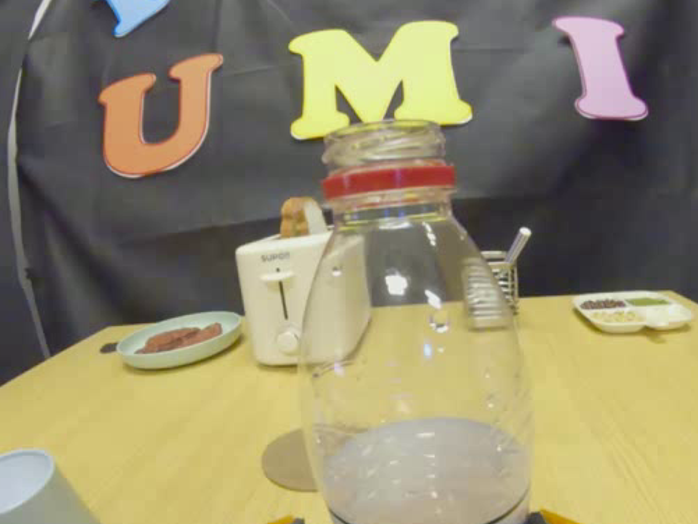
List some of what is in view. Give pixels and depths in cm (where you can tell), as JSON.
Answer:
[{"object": "clear plastic bottle", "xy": [421, 388]}, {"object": "round flat coaster", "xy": [291, 460], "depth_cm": 30.6}, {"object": "small divided tray", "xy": [631, 311], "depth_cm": 53.7}, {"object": "metal utensil holder", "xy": [500, 272]}, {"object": "white toaster", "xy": [283, 298], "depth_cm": 50.9}]

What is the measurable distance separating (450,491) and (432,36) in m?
0.960

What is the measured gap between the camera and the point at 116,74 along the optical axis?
98.4cm

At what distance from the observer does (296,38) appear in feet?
2.914

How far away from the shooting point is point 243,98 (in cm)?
91.0

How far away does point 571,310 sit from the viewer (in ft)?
2.025

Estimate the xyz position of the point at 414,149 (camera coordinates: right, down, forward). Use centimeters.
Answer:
(1.6, -3.3, 11.3)

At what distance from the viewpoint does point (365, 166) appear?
113mm

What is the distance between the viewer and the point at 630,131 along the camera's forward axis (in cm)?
74.7

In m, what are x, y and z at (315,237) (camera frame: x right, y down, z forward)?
(-0.038, -0.032, 0.512)

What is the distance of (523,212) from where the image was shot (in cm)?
79.7

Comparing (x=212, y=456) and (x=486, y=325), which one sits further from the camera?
(x=212, y=456)

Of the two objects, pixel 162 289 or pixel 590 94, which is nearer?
pixel 590 94

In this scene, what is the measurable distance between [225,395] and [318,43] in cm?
81.8

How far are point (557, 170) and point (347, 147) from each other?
2.572ft

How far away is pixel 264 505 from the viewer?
25.4 centimetres

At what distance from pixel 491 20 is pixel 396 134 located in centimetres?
92.8

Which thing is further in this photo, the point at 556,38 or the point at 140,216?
the point at 140,216
